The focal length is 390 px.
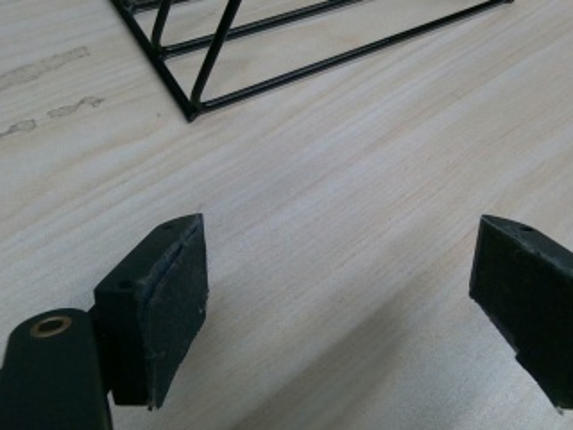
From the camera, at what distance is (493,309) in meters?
0.087

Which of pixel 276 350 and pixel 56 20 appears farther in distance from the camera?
pixel 56 20

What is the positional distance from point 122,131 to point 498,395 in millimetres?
150

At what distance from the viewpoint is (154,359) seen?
69 mm

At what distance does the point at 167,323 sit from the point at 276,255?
0.183ft

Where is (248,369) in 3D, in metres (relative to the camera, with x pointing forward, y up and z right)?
(0.109, -0.043, -0.011)

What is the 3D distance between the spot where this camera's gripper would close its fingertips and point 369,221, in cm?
2.7

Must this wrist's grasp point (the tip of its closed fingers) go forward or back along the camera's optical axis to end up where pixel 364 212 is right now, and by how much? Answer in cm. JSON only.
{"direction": "forward", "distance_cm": 2.4}

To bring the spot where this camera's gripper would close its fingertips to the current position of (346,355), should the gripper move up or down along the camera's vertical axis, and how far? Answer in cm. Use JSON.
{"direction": "down", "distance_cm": 3.4}

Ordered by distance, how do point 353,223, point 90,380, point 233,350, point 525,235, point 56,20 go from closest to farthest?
point 90,380
point 525,235
point 233,350
point 353,223
point 56,20

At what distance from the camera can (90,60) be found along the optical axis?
15.5 centimetres

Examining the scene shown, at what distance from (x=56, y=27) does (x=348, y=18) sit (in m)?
0.127

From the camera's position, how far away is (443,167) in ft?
0.491

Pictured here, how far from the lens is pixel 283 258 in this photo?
4.95 inches

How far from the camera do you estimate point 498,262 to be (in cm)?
8.4

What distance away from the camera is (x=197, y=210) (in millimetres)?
130

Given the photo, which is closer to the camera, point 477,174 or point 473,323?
point 473,323

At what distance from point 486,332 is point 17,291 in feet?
0.463

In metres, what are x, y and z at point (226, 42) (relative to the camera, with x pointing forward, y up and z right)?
(0.170, 0.075, -0.026)

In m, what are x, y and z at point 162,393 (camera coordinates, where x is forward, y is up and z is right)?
(0.072, -0.033, -0.023)

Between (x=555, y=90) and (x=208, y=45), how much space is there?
0.163m

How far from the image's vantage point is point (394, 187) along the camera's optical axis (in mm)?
143

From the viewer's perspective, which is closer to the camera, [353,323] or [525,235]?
[525,235]

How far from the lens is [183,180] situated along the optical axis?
0.135 metres

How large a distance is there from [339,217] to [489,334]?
61mm

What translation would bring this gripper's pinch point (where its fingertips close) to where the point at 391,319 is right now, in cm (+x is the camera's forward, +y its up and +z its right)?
(0.7, -2.5, 1.7)

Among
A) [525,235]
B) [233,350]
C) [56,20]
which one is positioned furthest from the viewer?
[56,20]
